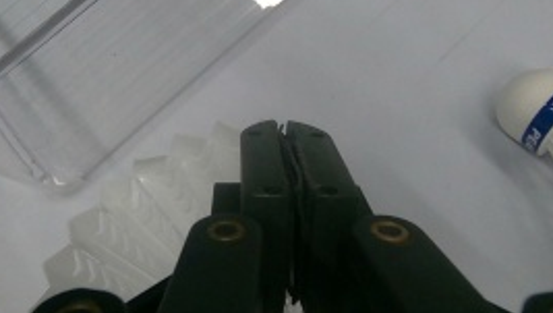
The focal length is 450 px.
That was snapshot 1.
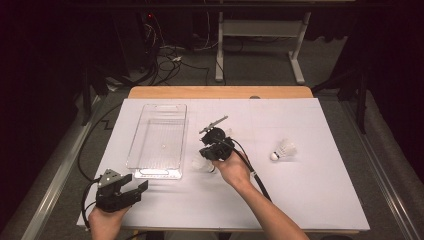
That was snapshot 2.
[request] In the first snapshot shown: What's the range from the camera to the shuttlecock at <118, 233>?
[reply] 16.4 centimetres
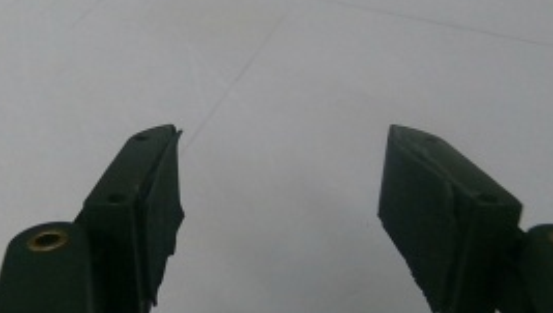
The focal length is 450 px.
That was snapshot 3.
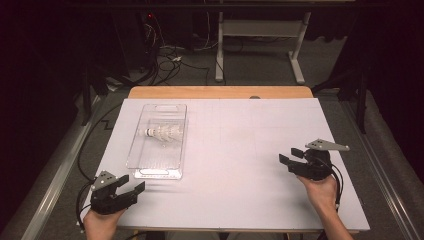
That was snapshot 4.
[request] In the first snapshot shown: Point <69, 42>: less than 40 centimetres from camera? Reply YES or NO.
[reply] YES
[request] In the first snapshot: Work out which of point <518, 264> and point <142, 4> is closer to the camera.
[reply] point <518, 264>
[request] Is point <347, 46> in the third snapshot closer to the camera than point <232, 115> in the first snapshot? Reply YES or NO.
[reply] NO
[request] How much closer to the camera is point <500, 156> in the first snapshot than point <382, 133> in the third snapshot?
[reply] 3.2 centimetres
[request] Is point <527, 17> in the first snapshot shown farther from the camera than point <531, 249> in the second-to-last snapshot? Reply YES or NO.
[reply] YES
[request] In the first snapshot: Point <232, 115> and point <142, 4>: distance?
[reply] 6.8 centimetres
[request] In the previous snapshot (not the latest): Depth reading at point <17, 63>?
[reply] 25.0 centimetres
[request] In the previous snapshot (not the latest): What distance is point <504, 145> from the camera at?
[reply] 19.0 centimetres
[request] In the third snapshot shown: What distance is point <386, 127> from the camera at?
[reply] 20.1 centimetres
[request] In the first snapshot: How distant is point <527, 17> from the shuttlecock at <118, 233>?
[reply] 17.9 centimetres
